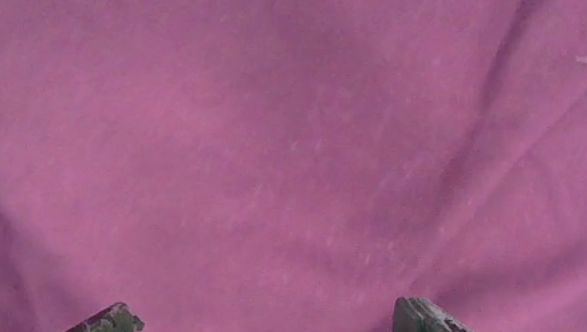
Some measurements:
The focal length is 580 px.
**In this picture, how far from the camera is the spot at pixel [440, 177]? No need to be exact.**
approx. 28 cm

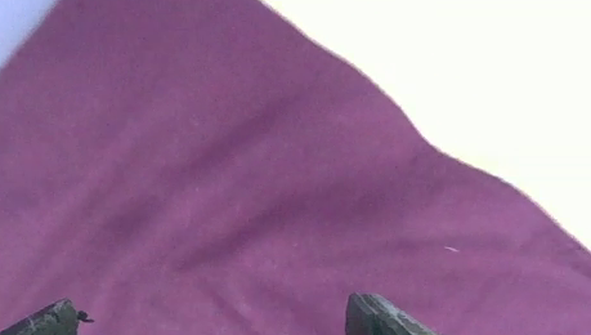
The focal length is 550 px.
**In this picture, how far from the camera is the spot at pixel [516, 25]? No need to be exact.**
approx. 33 cm

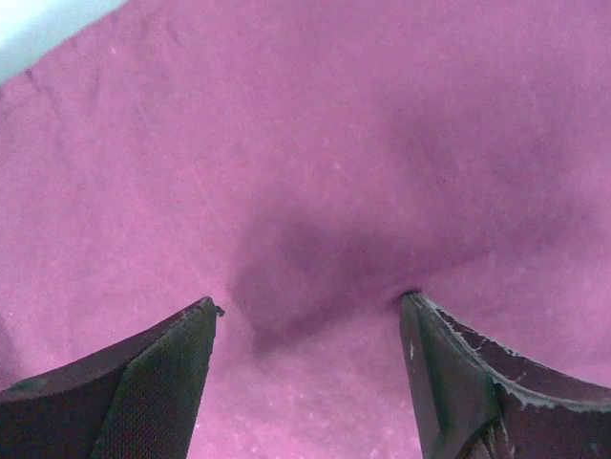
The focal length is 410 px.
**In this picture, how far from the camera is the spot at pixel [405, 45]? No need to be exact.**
approx. 14 cm

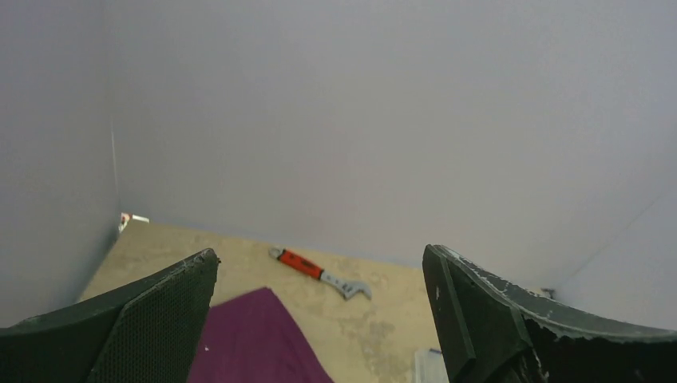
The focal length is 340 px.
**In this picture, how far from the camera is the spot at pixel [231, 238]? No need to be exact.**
approx. 80 cm

